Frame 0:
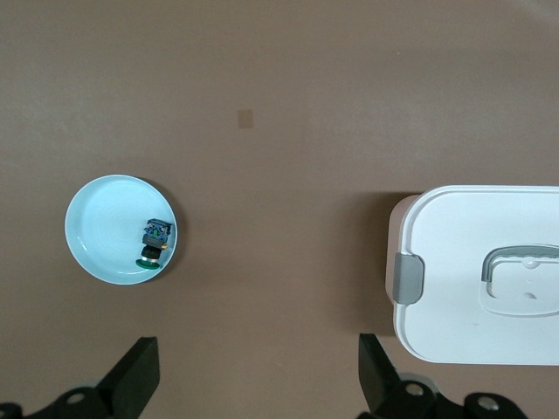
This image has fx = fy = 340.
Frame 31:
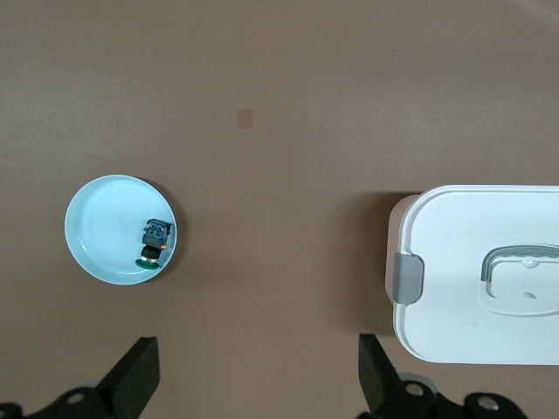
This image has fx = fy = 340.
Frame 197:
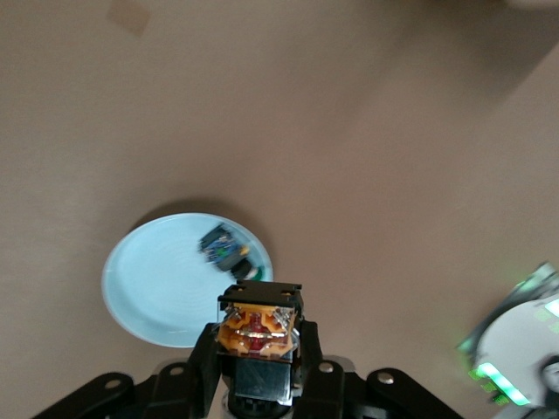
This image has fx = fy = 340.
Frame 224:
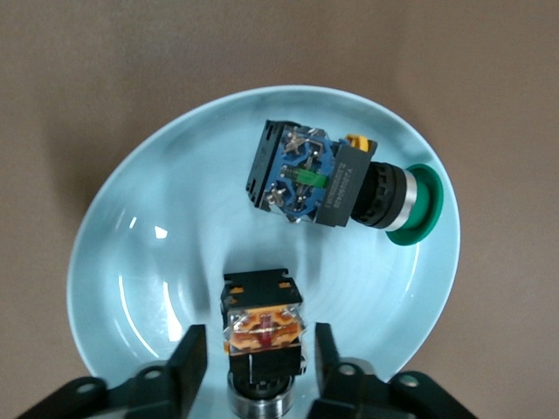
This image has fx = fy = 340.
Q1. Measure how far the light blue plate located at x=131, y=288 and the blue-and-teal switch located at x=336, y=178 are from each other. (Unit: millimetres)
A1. 104 millimeters

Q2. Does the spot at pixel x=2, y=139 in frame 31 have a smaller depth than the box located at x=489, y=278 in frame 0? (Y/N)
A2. N

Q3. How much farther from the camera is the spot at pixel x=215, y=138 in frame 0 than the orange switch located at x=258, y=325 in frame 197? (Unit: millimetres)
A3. 414 millimeters

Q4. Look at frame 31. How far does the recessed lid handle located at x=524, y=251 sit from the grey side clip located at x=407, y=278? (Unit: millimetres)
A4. 155 millimeters

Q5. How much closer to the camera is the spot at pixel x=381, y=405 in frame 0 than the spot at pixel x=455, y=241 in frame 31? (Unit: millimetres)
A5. 326 millimeters

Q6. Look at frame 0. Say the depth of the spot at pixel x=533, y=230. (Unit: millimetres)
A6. 421 millimeters

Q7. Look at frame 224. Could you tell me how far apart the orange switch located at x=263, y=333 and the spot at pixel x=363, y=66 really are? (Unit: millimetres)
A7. 126 millimeters

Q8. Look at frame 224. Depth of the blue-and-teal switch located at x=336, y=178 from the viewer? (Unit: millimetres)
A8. 128 millimeters

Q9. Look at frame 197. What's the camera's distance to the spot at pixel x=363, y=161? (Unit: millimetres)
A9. 394 millimeters

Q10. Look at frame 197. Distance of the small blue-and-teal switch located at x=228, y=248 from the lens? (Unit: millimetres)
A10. 366 millimeters

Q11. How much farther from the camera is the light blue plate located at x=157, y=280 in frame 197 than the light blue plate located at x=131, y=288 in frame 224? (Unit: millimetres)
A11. 242 millimeters

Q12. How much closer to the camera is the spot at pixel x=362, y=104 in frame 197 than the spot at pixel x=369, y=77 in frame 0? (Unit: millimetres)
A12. 177 millimeters

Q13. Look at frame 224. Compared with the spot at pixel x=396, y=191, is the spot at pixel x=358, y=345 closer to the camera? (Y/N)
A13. N

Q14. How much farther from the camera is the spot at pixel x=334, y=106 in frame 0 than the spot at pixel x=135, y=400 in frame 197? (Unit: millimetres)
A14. 440 millimeters

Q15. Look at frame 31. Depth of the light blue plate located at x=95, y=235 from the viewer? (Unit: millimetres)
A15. 574 millimeters

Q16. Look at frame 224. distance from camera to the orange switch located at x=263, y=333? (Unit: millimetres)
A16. 146 millimeters

